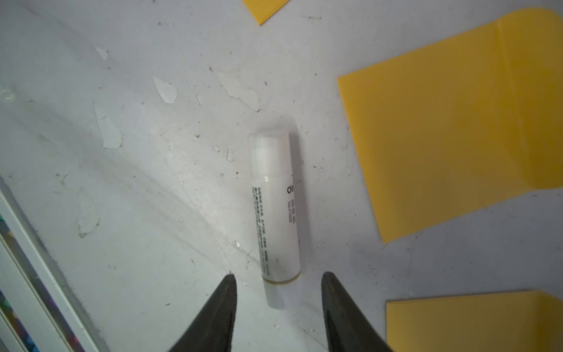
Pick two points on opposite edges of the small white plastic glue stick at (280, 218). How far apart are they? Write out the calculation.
Physical size ≈ 2.4 cm
Endpoints: (256, 221), (295, 217)
Size in the image = sqrt((295 - 256)^2 + (221 - 217)^2) = 39 px
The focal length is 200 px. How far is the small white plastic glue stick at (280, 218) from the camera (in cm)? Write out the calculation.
Depth = focal length * physical size / size in the image = 200 * 2.4 / 39 = 12.3 cm
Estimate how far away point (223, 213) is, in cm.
13.7
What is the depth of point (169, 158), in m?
0.133
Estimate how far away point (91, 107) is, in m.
0.130
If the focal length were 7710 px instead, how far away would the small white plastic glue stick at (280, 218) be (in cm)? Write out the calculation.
Depth = focal length * physical size / size in the image = 7710 * 2.4 / 39 = 474.5 cm
